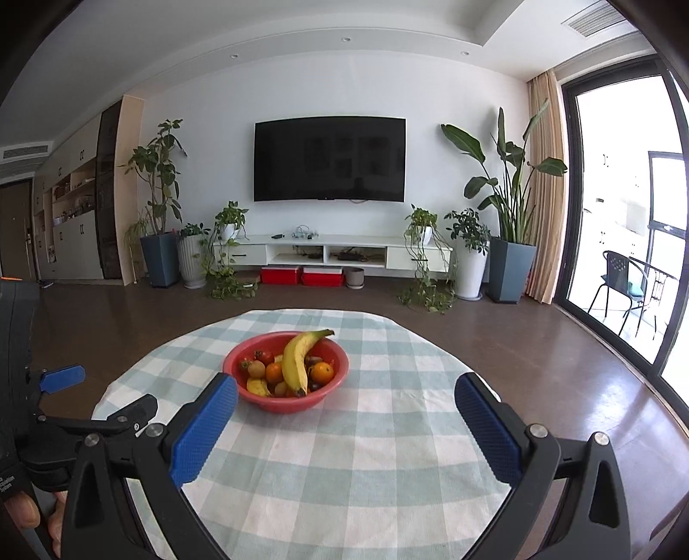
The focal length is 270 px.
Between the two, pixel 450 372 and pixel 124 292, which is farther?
pixel 124 292

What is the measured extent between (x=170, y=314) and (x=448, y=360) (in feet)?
6.571

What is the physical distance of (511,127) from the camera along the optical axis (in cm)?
182.1

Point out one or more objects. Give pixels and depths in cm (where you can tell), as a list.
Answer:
- TV (329,159): 204.9 cm
- glass door (624,241)
- low white cabinet (331,254): 228.6 cm

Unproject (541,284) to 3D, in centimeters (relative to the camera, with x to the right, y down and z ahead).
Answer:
(186.6, -13.6, 201.5)

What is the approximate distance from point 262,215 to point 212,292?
0.835 metres

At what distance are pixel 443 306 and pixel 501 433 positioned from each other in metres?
1.976

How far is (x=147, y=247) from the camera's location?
80.28 inches

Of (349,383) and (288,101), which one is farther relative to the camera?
(288,101)

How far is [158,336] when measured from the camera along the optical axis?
4.714 ft

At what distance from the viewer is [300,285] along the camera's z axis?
7.675ft

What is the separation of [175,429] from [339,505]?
24.8 cm

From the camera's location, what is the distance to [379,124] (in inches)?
75.04

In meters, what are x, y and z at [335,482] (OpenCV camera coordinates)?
(-0.011, 0.213, 0.255)

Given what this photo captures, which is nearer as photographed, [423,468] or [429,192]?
[423,468]

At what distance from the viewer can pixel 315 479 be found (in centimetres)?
25.7

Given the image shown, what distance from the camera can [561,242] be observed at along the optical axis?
178.5cm

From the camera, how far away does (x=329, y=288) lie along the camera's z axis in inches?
89.49
